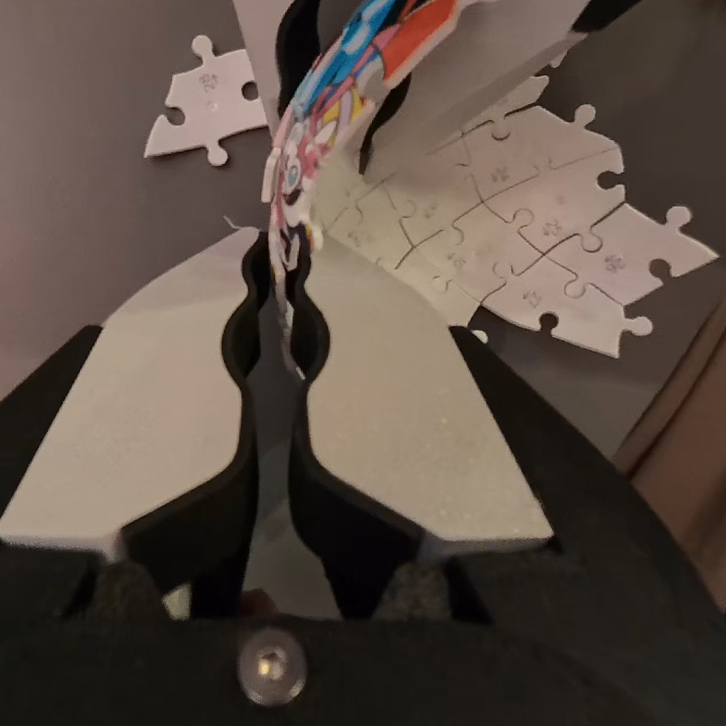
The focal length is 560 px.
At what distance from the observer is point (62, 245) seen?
14.4 cm

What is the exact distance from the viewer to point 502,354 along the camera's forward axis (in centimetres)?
20.9

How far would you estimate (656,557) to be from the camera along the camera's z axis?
0.071 metres

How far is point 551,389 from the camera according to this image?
0.722ft

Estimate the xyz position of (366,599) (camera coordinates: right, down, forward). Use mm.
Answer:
(-1, 74, 199)

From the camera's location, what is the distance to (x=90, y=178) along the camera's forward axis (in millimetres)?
143

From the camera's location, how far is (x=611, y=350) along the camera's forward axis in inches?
7.76

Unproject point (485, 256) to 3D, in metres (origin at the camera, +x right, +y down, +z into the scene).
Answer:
(0.039, -0.037, 0.189)

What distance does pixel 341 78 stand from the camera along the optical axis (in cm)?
8.9

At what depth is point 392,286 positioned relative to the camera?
10.5cm

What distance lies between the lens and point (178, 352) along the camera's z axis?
86 millimetres

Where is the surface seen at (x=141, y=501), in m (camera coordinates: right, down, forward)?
(-0.027, 0.016, 0.067)
